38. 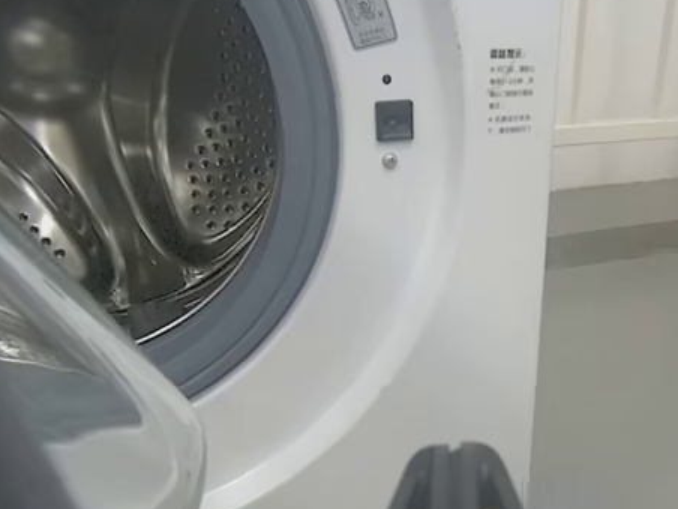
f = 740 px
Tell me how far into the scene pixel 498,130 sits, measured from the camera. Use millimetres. 423
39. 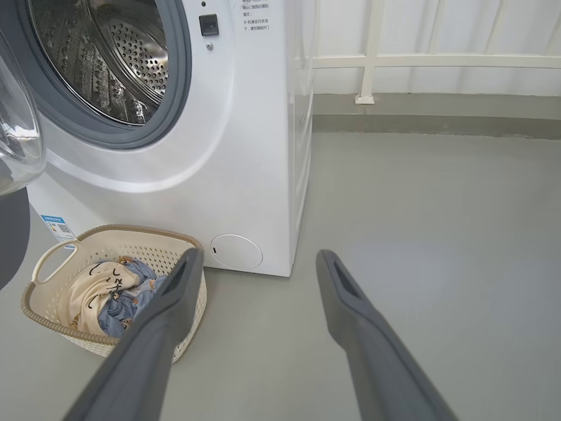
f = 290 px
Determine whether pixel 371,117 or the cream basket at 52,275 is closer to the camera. cream basket at 52,275
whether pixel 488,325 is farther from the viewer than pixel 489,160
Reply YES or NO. NO
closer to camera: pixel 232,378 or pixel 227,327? pixel 232,378
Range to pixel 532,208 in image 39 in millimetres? 728
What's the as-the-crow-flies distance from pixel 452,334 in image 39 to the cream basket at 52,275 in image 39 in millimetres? 680
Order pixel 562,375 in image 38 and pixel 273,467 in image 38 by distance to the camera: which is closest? pixel 273,467 in image 38
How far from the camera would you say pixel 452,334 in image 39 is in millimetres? 489
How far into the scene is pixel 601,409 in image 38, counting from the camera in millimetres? 915
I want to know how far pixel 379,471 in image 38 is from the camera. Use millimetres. 492
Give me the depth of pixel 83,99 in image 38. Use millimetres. 667
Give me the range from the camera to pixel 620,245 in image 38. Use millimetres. 1372
